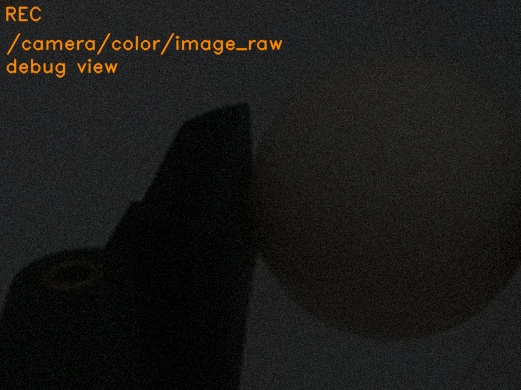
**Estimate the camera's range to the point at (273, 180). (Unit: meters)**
0.105 meters

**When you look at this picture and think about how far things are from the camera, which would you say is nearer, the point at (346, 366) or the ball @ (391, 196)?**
the ball @ (391, 196)

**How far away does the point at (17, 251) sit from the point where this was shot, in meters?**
0.274 meters

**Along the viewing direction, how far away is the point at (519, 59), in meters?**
0.370 meters

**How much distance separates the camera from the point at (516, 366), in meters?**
0.240 meters

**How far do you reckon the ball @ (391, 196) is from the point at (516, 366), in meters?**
0.174 meters

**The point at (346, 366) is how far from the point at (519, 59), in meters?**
0.219 meters

